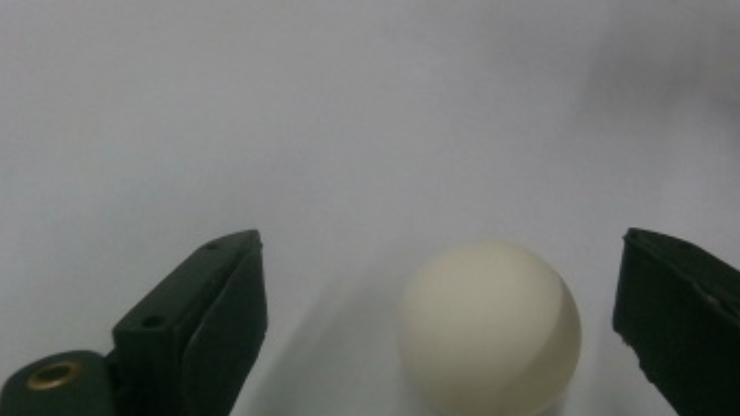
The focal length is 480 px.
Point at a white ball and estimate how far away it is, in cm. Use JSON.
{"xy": [491, 329], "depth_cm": 9.8}
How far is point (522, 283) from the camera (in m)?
0.10
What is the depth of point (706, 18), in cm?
26.8
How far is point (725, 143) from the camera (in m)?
0.20
